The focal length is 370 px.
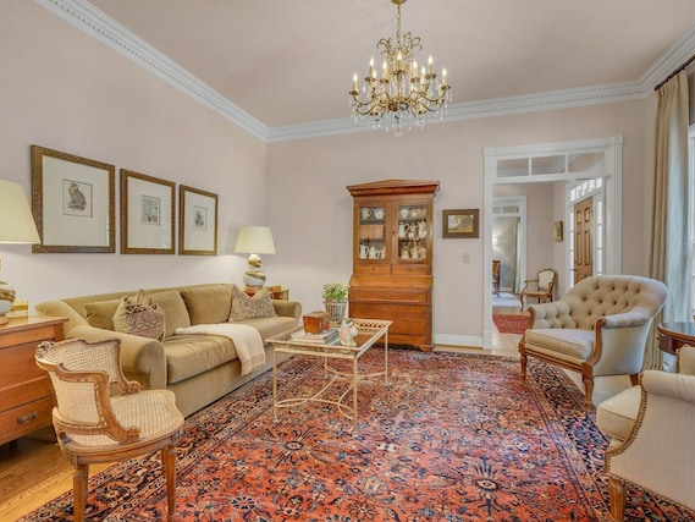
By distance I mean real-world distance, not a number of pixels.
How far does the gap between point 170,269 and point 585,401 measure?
12.0 feet

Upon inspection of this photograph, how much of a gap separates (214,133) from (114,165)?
145 cm

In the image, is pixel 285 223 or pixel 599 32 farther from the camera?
pixel 285 223

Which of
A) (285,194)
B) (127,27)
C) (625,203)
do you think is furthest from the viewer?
(285,194)

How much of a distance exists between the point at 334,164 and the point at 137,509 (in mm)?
4295

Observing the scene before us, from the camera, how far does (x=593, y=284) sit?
11.6 feet

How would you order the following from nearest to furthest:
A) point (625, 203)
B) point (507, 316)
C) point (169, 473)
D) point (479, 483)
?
point (169, 473), point (479, 483), point (625, 203), point (507, 316)

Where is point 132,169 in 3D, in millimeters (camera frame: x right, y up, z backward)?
(-1872, 797, -3119)

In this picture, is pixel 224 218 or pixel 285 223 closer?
pixel 224 218

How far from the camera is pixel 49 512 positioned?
150 centimetres

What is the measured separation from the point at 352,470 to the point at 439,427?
757 mm

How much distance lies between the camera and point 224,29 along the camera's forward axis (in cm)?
295

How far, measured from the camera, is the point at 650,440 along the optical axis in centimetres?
144

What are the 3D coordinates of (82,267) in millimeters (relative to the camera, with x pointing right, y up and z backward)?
(-2005, -45, -2693)

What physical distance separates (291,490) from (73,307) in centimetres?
197

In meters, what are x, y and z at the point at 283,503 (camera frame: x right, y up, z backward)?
(-0.29, -1.08, -1.64)

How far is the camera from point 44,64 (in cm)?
242

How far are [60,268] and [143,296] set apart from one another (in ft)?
1.89

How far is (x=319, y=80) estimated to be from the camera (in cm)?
383

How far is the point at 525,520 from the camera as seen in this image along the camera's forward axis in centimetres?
158

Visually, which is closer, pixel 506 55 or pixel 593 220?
pixel 506 55

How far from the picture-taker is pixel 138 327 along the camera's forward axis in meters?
2.47

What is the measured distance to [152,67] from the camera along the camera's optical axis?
3.27 meters
